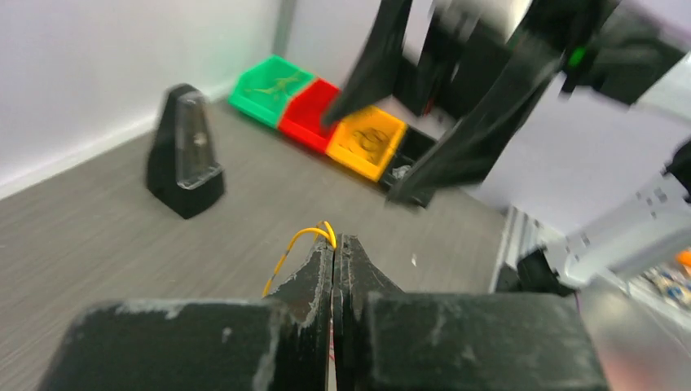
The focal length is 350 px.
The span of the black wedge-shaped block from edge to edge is 10.7 cm.
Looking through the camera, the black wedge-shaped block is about 50.8 cm away.
